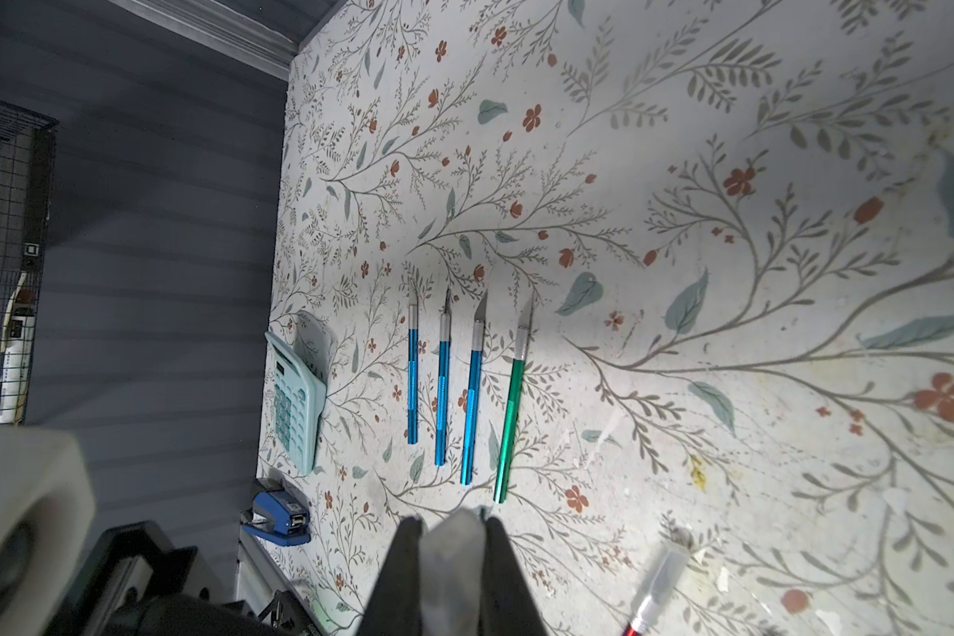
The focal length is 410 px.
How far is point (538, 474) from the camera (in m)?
0.267
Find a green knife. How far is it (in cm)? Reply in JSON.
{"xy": [512, 403], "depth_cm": 27.9}
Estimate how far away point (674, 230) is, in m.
0.217
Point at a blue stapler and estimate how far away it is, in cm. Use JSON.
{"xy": [276, 513], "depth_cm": 51.4}
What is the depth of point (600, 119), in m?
0.253
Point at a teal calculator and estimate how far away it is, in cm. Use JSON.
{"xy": [297, 403], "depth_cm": 49.5}
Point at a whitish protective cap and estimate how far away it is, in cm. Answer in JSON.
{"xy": [451, 581], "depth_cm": 8.0}
